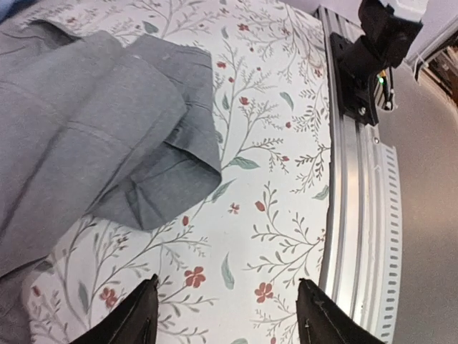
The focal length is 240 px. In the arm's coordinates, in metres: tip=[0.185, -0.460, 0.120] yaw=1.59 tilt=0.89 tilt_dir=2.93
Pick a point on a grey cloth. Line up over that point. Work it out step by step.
Grey cloth: at (107, 127)
Spot straight below the gripper: (193, 281)
Offset right in the image ≈ -0.076 m
Offset up in the image ≈ 0.104 m
Image right, in the arm's axes = (cos(yaw), sin(yaw)) = (cos(1.59), sin(1.59)) = (-0.019, 1.000)
Image up, in the arm's axes = (-sin(yaw), cos(yaw)) = (-1.000, -0.019)
Move = offset right × image right + offset up × image up = -0.076 × (-0.019, 1.000) + 0.104 × (-1.000, -0.019) = (-0.103, -0.078) m
Goal = tip + move = (0.185, -0.460) + (-0.103, -0.078) = (0.082, -0.538) m
Length of the move = √((-0.103)² + (-0.078)²) = 0.129 m
Lined up already (within 0.02 m)? 0.129 ≥ 0.02, so no
